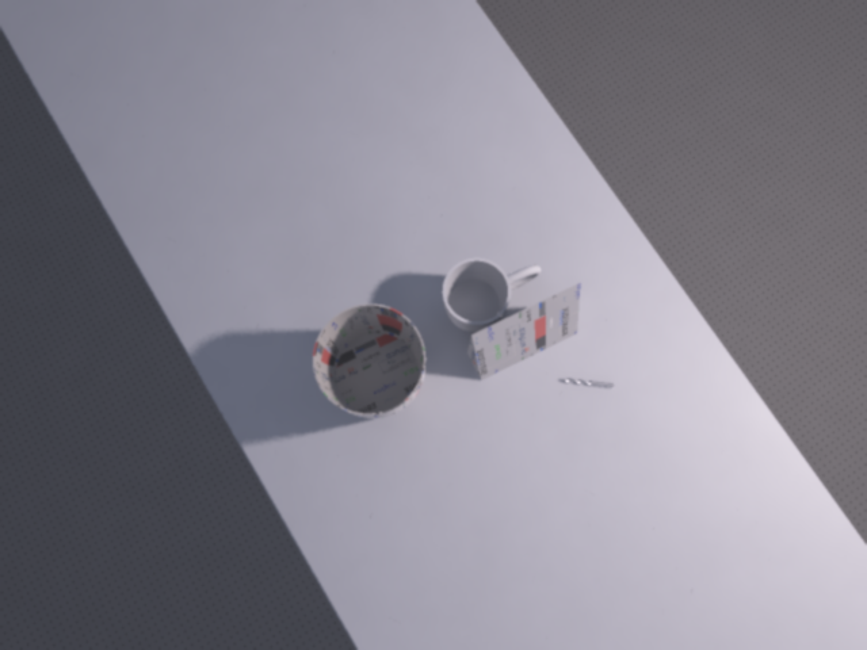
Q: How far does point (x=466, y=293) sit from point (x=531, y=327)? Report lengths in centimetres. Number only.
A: 10
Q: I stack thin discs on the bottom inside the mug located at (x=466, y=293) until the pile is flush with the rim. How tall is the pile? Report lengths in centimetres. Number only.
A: 6
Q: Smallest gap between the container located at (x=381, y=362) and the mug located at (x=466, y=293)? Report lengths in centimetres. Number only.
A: 4
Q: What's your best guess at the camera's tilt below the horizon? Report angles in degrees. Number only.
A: 78
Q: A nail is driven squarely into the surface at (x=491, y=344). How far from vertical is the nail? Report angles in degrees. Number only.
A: 72
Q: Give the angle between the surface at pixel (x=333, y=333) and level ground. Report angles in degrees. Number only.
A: 87
